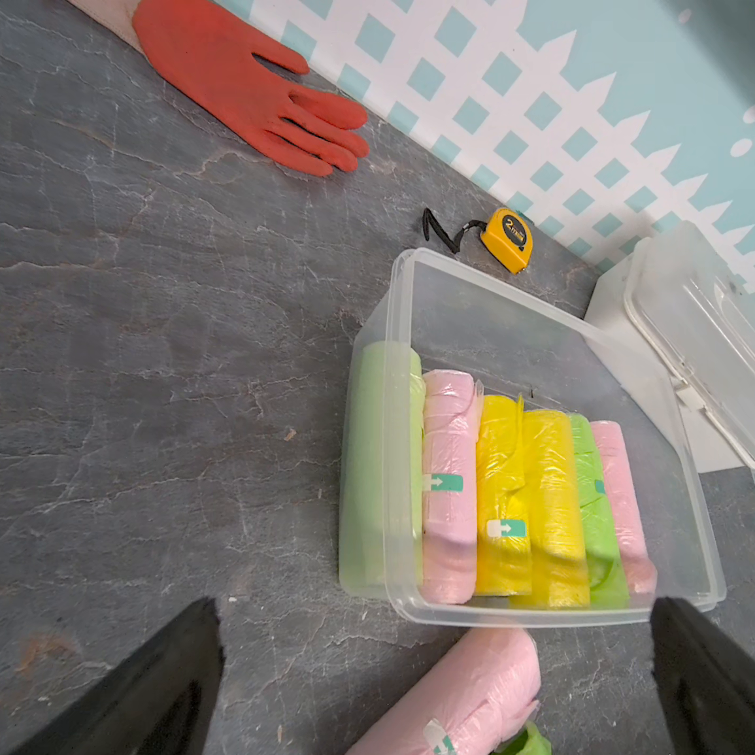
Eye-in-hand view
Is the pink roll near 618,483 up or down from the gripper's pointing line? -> For pointing at the pink roll near 618,483, the required vertical shift in the end effector's frame is down.
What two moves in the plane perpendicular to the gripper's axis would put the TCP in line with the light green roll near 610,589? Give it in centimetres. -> Shift 13.2 centimetres to the right and 18.7 centimetres down.
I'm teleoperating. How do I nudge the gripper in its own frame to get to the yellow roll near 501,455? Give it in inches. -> Using the gripper's own axes, the move from the fingertips to the yellow roll near 501,455 is 1.9 inches to the right, 3.7 inches down and 7.5 inches forward.
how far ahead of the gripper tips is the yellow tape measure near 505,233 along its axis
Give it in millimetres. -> 418 millimetres ahead.
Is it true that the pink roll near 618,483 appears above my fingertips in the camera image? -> Yes.
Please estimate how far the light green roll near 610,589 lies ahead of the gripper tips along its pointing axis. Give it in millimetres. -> 161 millimetres or so.
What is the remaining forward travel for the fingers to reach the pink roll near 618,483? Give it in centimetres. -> Around 24.5 centimetres to go.
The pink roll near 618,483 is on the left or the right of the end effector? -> I'm going with right.
